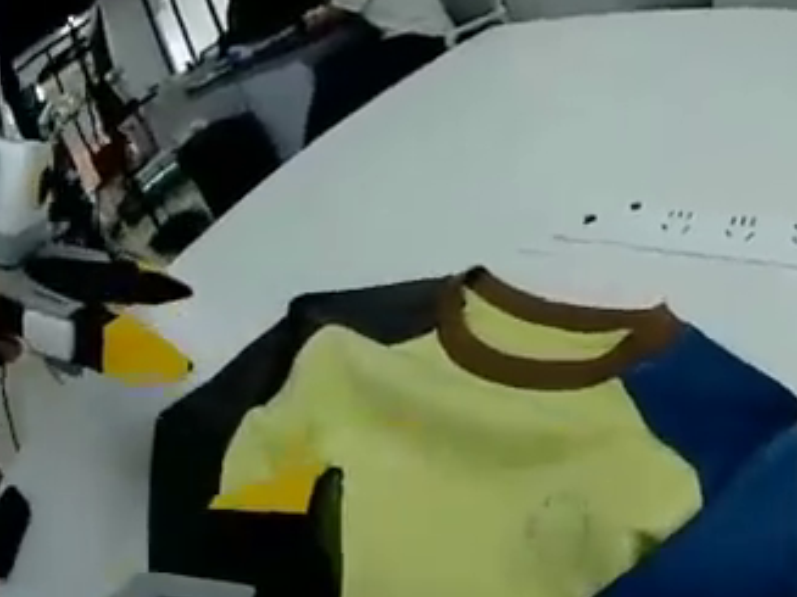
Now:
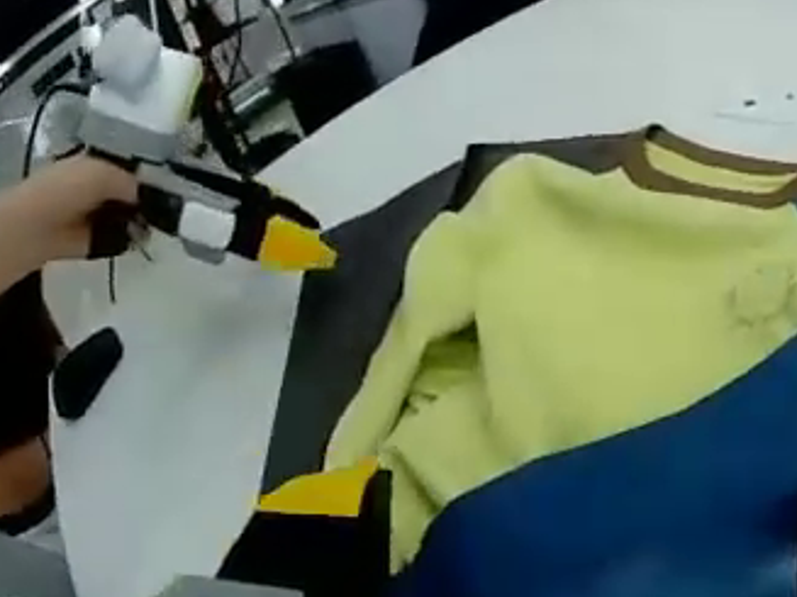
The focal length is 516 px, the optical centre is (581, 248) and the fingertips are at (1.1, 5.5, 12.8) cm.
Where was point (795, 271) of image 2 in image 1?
[589, 516]
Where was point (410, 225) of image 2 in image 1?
[232, 411]
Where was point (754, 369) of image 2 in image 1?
out of view
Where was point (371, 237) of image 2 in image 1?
[206, 411]
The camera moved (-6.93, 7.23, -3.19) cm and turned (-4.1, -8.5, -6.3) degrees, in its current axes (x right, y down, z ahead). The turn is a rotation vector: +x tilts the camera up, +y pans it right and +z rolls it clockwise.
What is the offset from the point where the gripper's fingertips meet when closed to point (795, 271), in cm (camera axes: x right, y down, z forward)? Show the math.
Same point in image 1: (589, 516)
Lens distortion: too large to triangulate
Estimated depth ≈ 20.6 cm
Right of the camera ≈ 9.1 cm
Down from the camera ≈ 1.0 cm
Offset = (right, down, depth) - fingertips = (9.1, 1.0, 20.6) - (1.1, 5.5, 12.8) = (8.0, -4.5, 7.8) cm
Is that point where the fingertips would close? no
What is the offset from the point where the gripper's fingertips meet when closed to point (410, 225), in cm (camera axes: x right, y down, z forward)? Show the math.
Same point in image 1: (232, 411)
Lens distortion: too large to triangulate
Estimated depth ≈ 31.8 cm
Right of the camera ≈ -11.0 cm
Down from the camera ≈ -1.5 cm
Offset = (right, down, depth) - fingertips = (-11.0, -1.5, 31.8) - (1.1, 5.5, 12.8) = (-12.1, -7.0, 19.0) cm
Is that point where the fingertips would close? no
